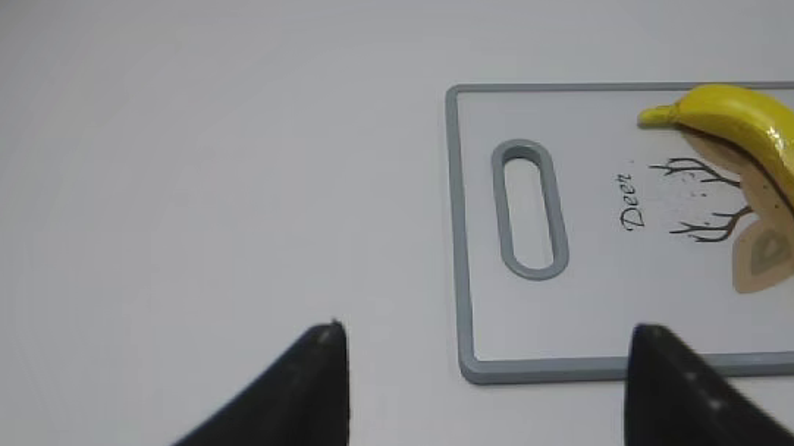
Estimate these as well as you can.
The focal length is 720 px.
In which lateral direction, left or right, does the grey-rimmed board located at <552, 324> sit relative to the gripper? Right.
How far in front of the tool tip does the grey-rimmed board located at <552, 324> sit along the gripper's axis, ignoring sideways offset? 0.244 m.
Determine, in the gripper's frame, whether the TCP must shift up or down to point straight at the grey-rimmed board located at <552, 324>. Down.
